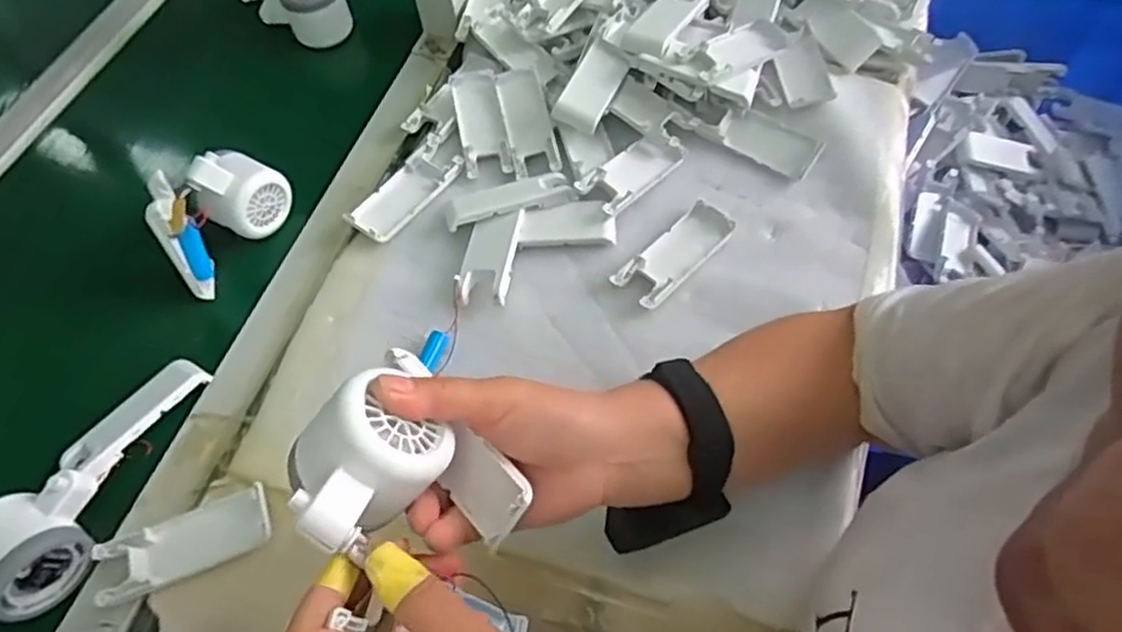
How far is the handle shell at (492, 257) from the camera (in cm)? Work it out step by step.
Endpoints: (521, 209), (500, 305)
Real size ≈ 7.7 cm
Apparent size = √((521 - 500)² + (305 - 209)²) = 98 px
Focal length ≈ 710 px
Distance from the camera = focal length · real size / apparent size = 710 · 7.7 / 98 = 55.8 cm
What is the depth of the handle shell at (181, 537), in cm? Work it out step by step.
Endpoints: (94, 596), (270, 526)
Real size ≈ 12.1 cm
Apparent size = √((270 - 94)² + (596 - 526)²) = 189 px
Distance from the camera = focal length · real size / apparent size = 710 · 12.1 / 189 = 45.5 cm
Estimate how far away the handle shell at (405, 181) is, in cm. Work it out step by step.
Endpoints: (356, 229), (458, 136)
Real size ≈ 11.5 cm
Apparent size = √((458 - 356)² + (229 - 136)²) = 138 px
Distance from the camera = focal length · real size / apparent size = 710 · 11.5 / 138 = 59.2 cm
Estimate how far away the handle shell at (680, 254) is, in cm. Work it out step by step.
Endpoints: (639, 304), (734, 221)
Real size ≈ 9.9 cm
Apparent size = √((734 - 639)² + (304 - 221)²) = 126 px
Distance from the camera = focal length · real size / apparent size = 710 · 9.9 / 126 = 55.8 cm
